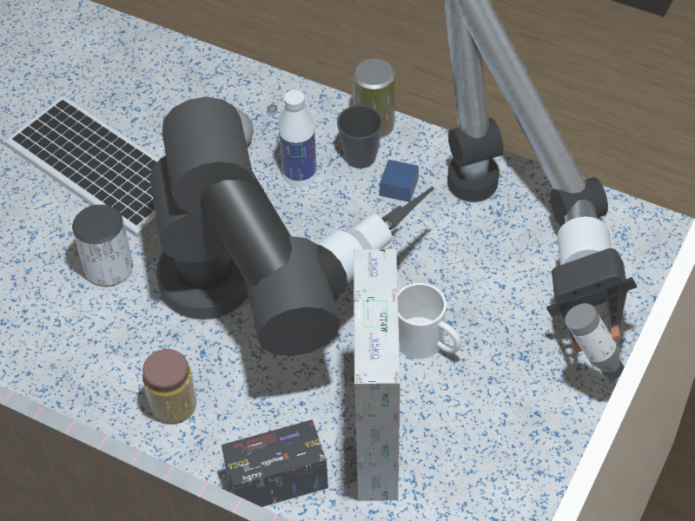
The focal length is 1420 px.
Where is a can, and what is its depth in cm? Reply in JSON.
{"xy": [376, 89], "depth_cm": 220.5}
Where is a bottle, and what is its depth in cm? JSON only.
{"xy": [595, 339], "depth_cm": 186.6}
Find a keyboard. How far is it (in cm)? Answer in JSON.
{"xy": [90, 161], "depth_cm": 226.0}
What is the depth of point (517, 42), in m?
3.349
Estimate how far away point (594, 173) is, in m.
3.102
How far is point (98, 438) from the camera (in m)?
1.643
